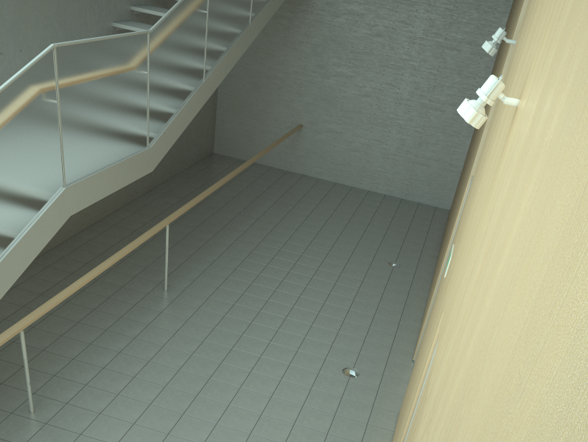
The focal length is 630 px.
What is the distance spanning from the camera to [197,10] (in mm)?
7587

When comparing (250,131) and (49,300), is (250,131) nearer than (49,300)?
No

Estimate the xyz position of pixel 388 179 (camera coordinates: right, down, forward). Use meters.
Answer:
(1.75, -0.72, 12.56)

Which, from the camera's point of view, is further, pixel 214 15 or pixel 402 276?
pixel 402 276

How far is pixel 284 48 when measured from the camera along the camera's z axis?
40.9 feet

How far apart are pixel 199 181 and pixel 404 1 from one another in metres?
4.34

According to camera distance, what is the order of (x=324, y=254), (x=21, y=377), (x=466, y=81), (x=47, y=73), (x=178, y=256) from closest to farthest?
(x=47, y=73) < (x=21, y=377) < (x=178, y=256) < (x=324, y=254) < (x=466, y=81)

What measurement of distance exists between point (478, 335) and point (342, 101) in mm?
11143

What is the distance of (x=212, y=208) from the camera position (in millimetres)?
10522

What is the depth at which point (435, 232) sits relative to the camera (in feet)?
36.5

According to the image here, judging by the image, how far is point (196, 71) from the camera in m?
7.83

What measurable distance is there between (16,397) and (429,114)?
8860 millimetres

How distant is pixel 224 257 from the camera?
883 centimetres

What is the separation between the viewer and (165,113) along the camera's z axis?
7208 mm

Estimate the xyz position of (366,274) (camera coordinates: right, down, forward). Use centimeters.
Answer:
(102, 72, 906)

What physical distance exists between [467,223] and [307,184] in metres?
8.69

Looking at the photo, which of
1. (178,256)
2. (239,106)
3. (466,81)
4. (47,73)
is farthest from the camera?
(239,106)

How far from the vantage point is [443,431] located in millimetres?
1576

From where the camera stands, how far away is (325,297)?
8.17 m

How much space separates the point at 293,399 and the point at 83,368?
2037 millimetres

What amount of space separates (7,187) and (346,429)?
3374 millimetres

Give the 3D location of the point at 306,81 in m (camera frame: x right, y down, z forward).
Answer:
(0.22, -2.31, 12.51)

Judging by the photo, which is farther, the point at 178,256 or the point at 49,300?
the point at 178,256
